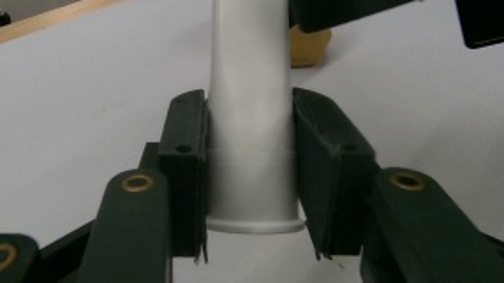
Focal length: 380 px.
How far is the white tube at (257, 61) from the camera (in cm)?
8.9
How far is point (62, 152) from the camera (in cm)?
25.4
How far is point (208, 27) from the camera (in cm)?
39.2
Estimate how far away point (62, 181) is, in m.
0.232
